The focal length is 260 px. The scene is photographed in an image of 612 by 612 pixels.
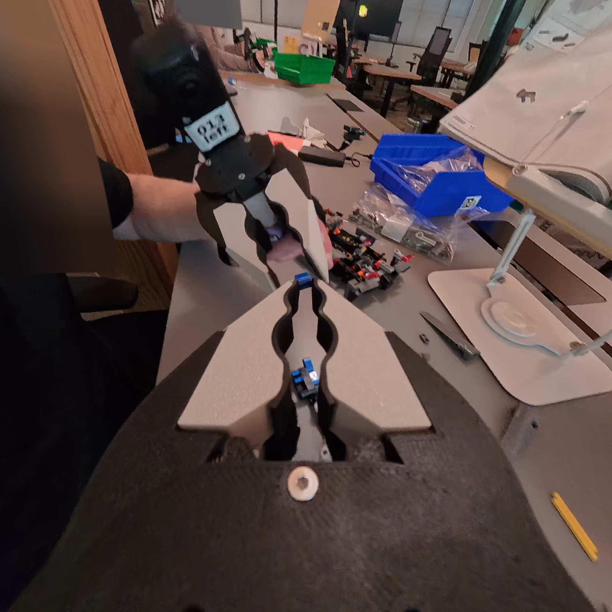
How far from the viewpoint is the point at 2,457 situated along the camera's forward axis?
19.1cm

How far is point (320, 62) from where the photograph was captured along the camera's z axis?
1.434 meters

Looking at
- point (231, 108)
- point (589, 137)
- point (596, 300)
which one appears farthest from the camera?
point (596, 300)

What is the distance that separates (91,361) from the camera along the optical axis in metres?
0.284

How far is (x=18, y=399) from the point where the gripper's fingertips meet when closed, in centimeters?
25.4

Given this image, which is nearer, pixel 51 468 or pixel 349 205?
pixel 51 468

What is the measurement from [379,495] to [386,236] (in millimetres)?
491

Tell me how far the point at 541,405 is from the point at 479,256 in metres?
0.289

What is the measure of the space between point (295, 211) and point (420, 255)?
0.359 metres

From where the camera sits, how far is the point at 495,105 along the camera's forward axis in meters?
0.342

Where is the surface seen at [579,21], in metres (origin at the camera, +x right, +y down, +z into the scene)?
(0.320, -0.332, 0.300)

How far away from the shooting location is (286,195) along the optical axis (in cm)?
19.2

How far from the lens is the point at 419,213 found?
1.762 feet

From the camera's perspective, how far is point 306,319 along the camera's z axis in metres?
0.341

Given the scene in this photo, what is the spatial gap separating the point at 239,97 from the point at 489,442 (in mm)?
1468

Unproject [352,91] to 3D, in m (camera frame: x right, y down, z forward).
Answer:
(0.689, -3.181, 3.816)

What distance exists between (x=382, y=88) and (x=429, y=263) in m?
5.454

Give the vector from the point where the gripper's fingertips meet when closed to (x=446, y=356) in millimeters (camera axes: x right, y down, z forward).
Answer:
(179, 79, 174)

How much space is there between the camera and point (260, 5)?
4.818 metres

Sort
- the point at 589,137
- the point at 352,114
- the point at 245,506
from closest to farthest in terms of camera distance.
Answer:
1. the point at 245,506
2. the point at 589,137
3. the point at 352,114

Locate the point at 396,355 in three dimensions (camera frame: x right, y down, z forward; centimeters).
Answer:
(3.0, 1.6, 8.4)

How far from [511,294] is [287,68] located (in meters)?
1.752

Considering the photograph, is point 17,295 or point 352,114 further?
point 352,114

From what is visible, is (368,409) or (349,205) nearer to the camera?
(368,409)

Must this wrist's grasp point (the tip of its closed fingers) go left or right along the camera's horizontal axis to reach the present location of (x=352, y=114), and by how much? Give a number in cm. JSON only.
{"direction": "right", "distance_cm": 20.7}

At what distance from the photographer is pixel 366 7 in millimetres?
4430

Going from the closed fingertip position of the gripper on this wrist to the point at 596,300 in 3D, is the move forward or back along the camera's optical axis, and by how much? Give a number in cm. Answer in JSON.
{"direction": "forward", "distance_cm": 28.1}
